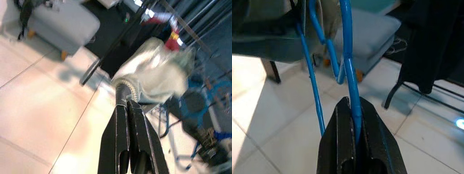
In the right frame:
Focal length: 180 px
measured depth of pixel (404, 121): 106.1 cm
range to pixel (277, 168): 87.7 cm
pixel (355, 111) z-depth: 7.9 cm
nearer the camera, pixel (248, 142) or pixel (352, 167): Pixel (352, 167)
